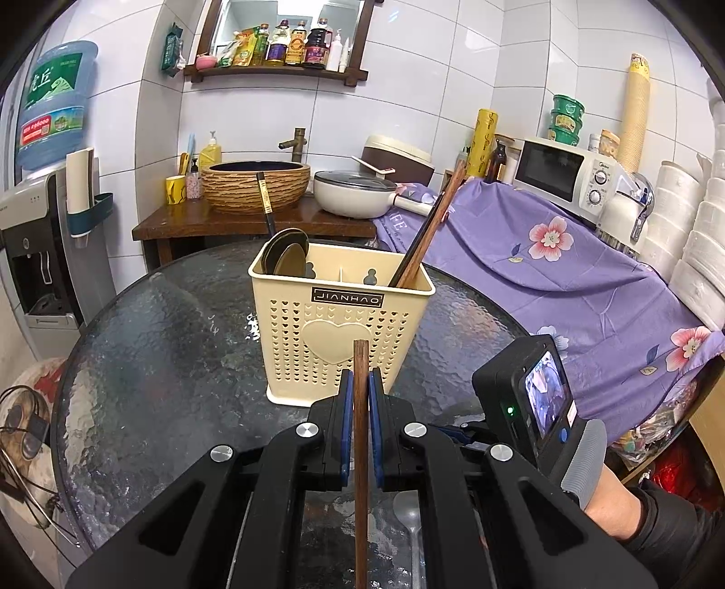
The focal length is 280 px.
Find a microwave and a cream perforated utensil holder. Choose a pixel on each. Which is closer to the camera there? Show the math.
Microwave: pixel (562, 175), depth: about 72.7 cm
Cream perforated utensil holder: pixel (338, 324), depth: about 21.9 cm
Compare the depths: 21.9 < 72.7
Closer to the camera: cream perforated utensil holder
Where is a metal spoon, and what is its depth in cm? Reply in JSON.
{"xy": [410, 517], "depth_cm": 19.1}
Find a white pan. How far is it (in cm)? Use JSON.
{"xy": [358, 190], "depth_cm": 78.9}
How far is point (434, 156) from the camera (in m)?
1.220
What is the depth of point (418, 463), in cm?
6.7
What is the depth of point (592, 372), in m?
0.505
